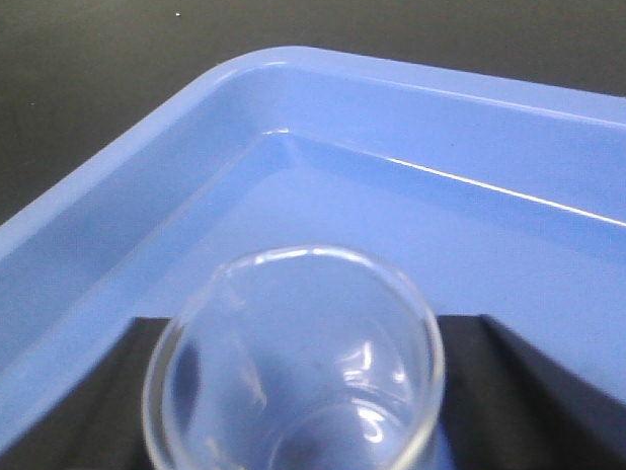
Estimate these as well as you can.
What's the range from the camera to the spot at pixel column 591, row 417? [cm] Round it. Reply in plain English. From where the picture was taken, the spot at pixel column 591, row 417 is about 7 cm away.
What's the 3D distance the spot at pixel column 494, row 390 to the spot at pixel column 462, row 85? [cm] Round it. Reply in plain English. In the real scene, the spot at pixel column 494, row 390 and the spot at pixel column 462, row 85 are separated by 13 cm, point to point.
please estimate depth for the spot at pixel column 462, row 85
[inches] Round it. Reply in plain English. The distance from the camera to the spot at pixel column 462, row 85 is 7 in.
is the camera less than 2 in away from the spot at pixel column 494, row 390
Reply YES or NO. NO
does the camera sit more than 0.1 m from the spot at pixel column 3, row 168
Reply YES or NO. YES
